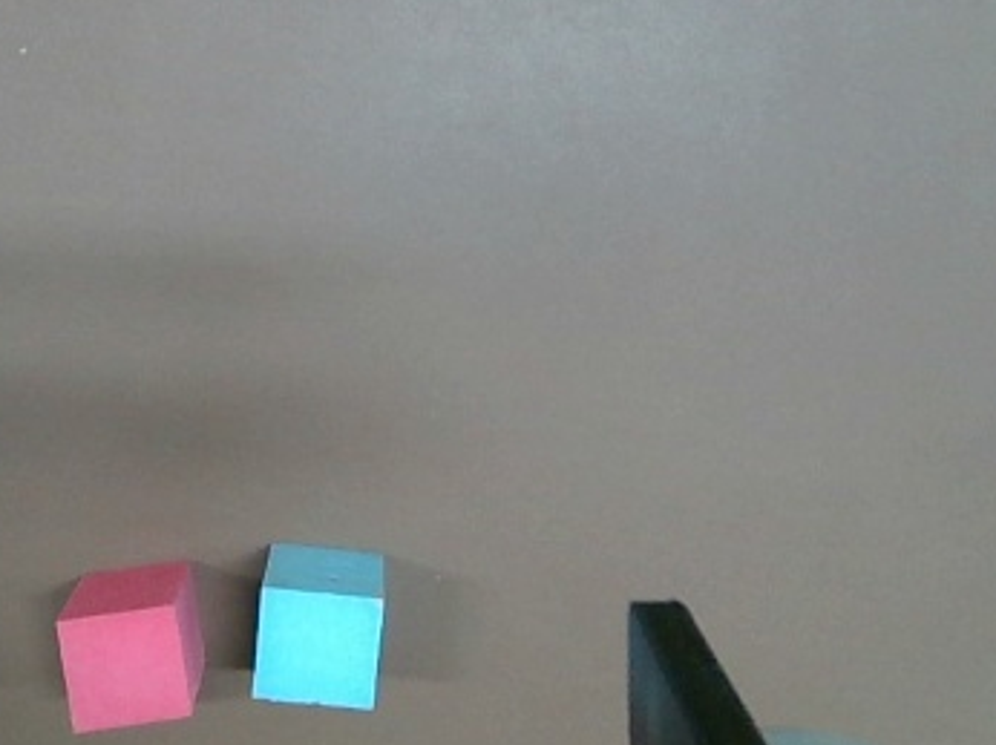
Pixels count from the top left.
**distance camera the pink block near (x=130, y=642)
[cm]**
Roughly 54.8 centimetres.

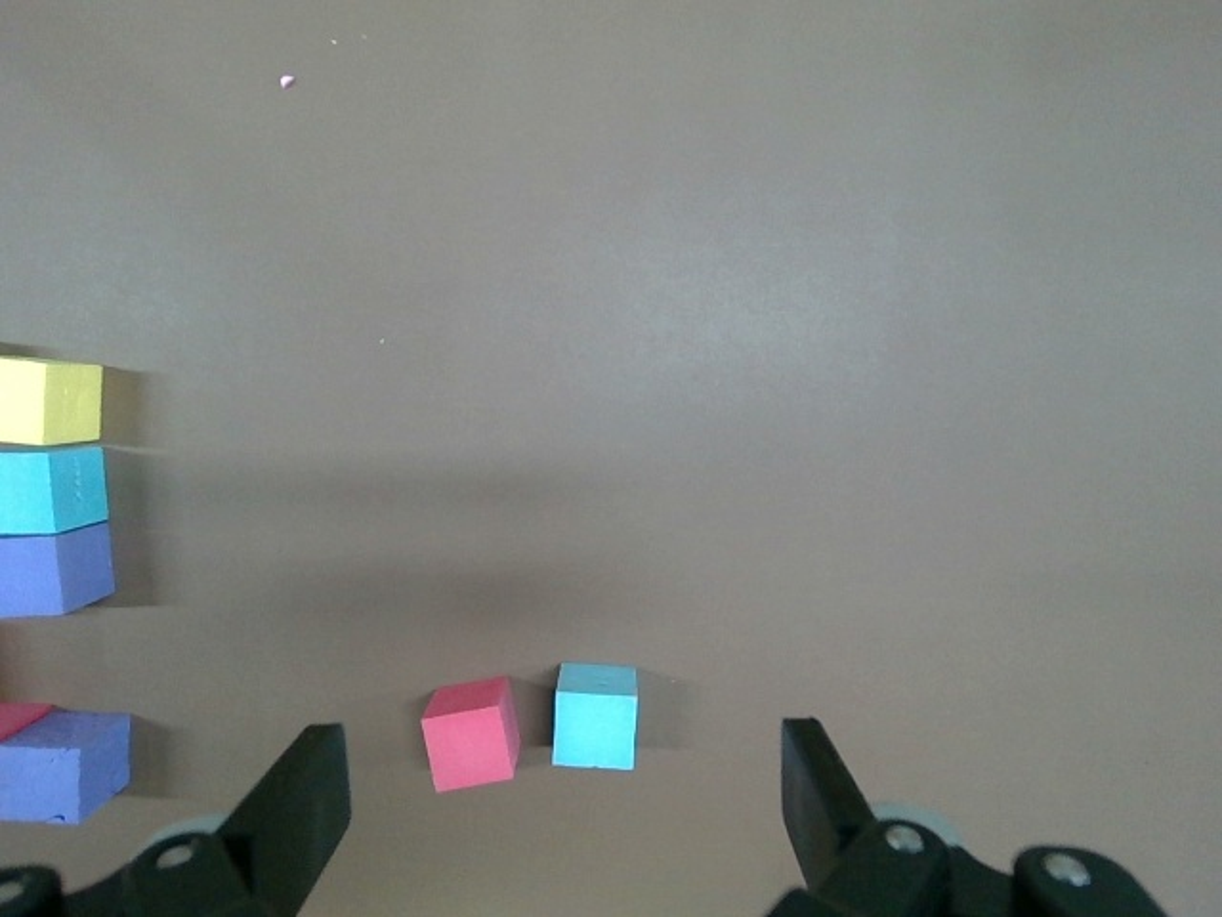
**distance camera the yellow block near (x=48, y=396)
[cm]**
Roughly 51.6 centimetres.

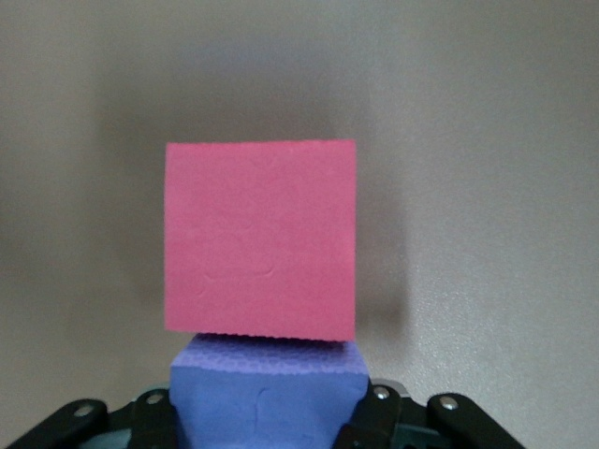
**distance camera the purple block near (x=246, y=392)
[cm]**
Roughly 10.4 centimetres.

